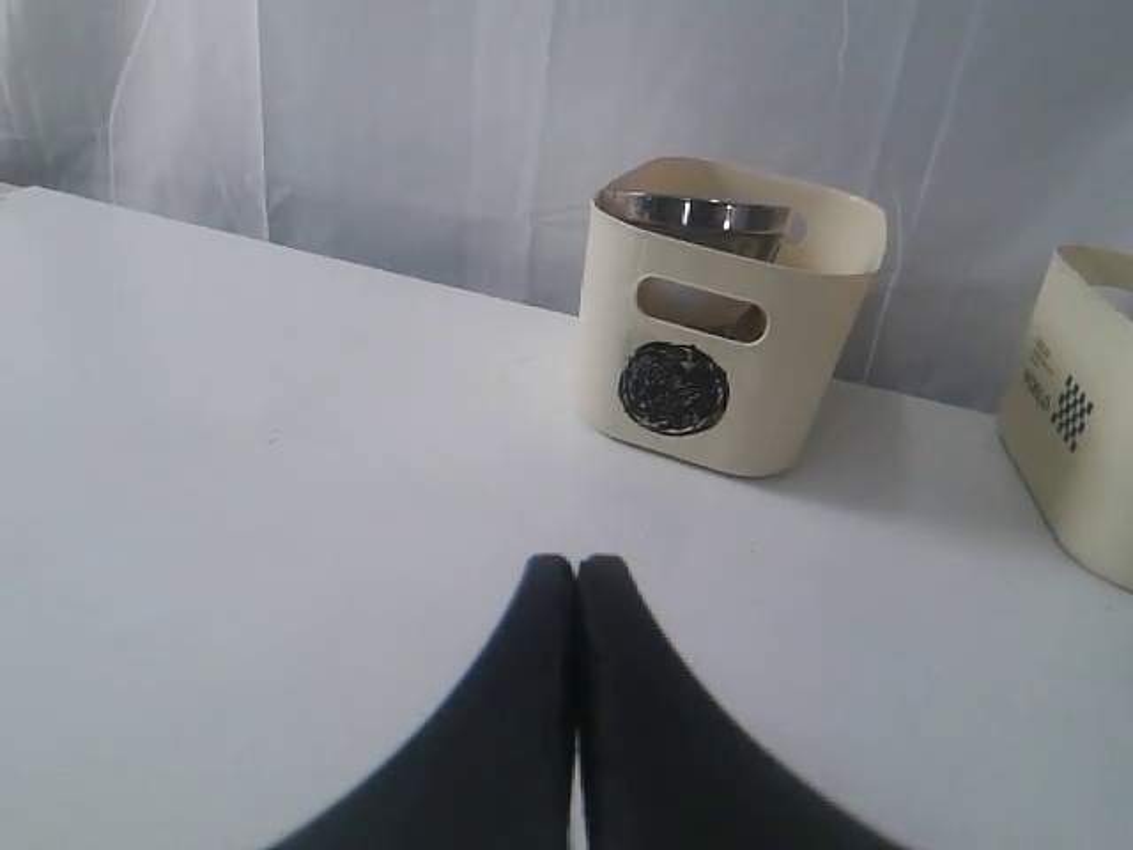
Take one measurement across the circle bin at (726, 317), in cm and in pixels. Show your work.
True span: about 15.4 cm
Edges: (585, 282), (842, 346)
Span in the image = sqrt((842 - 585)^2 + (346 - 282)^2) = 265 px
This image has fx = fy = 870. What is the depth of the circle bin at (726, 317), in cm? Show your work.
Distance = focal length * true span / span in the image = 870 * 15.4 / 265 = 50.6 cm
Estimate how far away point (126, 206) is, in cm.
88.5
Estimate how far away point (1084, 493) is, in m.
0.51
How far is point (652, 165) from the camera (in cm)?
65.3
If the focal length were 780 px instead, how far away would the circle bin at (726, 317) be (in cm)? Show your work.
Distance = focal length * true span / span in the image = 780 * 15.4 / 265 = 45.3 cm
